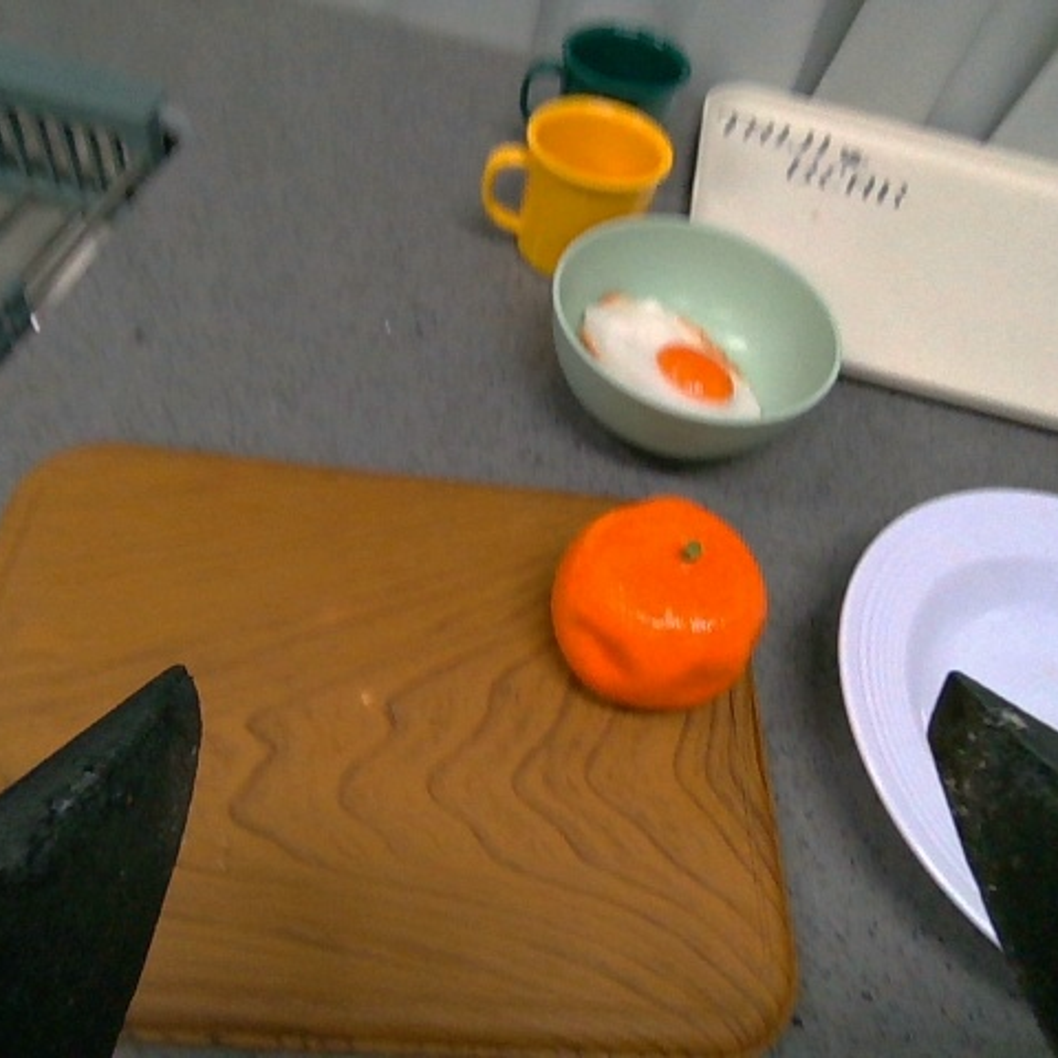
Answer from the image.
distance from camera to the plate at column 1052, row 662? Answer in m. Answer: 0.378
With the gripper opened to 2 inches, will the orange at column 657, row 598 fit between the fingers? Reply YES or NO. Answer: NO
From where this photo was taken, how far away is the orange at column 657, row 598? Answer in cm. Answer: 29.3
